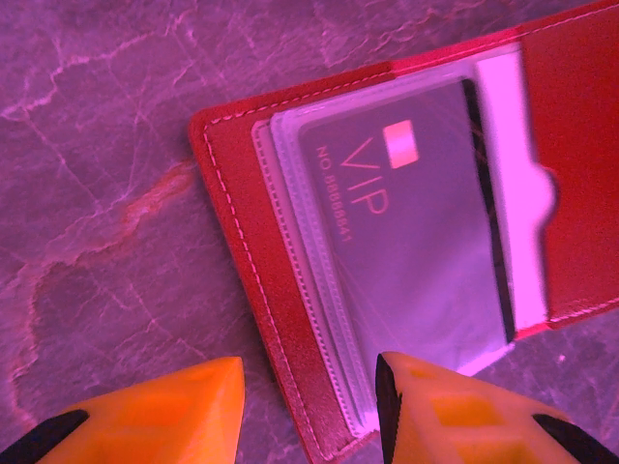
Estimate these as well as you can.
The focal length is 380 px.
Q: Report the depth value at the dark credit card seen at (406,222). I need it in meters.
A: 0.103
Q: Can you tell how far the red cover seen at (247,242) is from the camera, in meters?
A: 0.094
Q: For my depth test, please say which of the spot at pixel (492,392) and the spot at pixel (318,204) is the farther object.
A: spot at pixel (318,204)
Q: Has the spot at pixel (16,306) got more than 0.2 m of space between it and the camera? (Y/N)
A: N
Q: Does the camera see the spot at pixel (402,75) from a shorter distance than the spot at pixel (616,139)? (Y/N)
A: Y
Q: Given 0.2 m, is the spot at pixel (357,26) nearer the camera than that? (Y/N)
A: Y
